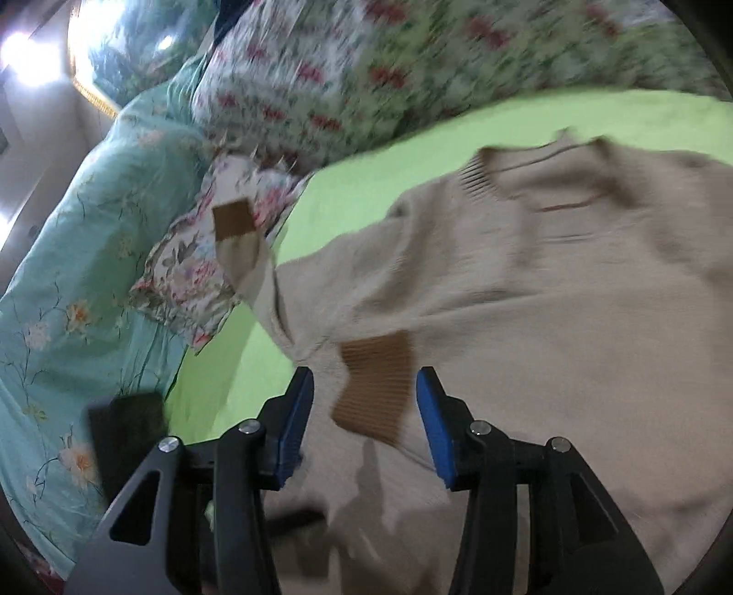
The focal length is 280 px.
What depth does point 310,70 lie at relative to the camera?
0.282 metres

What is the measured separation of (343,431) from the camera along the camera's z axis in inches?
7.17

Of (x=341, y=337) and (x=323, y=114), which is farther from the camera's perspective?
(x=323, y=114)

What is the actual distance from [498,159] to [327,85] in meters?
0.252

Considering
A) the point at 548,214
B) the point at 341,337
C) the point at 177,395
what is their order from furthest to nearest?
the point at 177,395 > the point at 341,337 > the point at 548,214

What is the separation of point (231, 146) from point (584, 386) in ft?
2.176

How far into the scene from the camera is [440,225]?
22.6cm

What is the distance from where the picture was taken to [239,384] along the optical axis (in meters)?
0.345

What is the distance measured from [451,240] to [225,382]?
1.178ft

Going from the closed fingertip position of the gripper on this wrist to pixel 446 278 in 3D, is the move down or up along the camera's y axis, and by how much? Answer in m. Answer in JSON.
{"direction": "up", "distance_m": 0.054}

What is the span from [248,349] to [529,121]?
453 millimetres

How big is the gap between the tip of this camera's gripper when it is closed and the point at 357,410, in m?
0.062

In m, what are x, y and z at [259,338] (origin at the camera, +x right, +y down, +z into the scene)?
(-0.143, 0.048, 0.366)

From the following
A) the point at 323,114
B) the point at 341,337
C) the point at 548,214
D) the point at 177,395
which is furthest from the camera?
the point at 177,395

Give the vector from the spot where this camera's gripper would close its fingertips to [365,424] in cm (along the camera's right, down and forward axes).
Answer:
(-0.1, 4.1, 4.1)

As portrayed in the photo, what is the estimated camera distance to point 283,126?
0.414m

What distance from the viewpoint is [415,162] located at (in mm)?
300

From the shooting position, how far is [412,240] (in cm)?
23.2

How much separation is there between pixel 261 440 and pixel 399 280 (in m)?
0.172

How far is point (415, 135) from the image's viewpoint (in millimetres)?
323

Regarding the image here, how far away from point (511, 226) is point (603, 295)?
0.086 meters

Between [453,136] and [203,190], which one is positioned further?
[203,190]

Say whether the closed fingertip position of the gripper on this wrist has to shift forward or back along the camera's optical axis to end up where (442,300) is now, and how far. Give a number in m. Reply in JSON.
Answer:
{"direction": "forward", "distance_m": 0.061}

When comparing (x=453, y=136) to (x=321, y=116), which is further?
(x=321, y=116)

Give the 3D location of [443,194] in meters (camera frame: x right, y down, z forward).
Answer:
(0.071, -0.099, 0.235)

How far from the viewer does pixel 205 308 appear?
1.599ft

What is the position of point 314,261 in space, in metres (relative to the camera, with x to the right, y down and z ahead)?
(-0.059, -0.050, 0.326)
